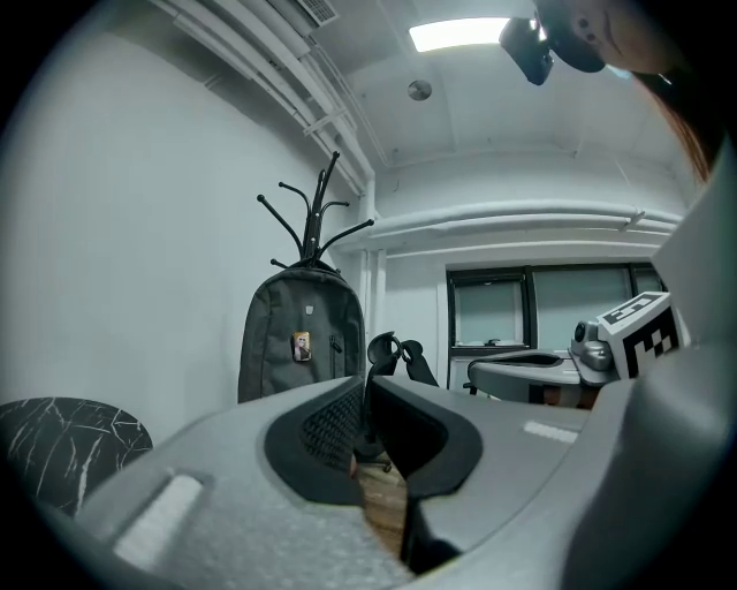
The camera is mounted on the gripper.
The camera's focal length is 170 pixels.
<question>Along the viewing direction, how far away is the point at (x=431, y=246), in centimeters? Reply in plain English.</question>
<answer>Estimated at 177 cm.</answer>
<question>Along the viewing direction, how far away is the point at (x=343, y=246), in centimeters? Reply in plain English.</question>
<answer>Estimated at 179 cm.</answer>
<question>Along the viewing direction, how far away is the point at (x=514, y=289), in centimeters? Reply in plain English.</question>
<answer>Estimated at 161 cm.</answer>
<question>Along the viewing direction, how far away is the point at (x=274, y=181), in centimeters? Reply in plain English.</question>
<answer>Estimated at 113 cm.</answer>
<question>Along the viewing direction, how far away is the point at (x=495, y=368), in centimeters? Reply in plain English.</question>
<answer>Estimated at 12 cm.</answer>
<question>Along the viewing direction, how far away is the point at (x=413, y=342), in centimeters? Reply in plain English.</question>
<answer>Estimated at 135 cm.</answer>
